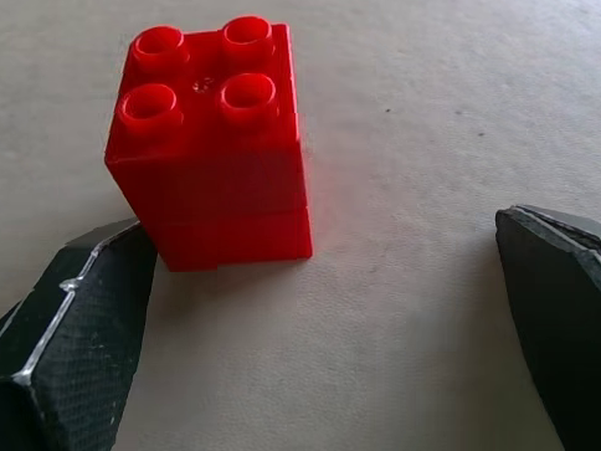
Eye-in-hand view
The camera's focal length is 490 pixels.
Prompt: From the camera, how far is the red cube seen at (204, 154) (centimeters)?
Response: The red cube seen at (204, 154) sits about 7.8 cm away.

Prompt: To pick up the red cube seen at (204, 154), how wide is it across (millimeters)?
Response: About 31 mm.

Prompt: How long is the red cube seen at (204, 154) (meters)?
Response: It measures roughly 0.046 m.

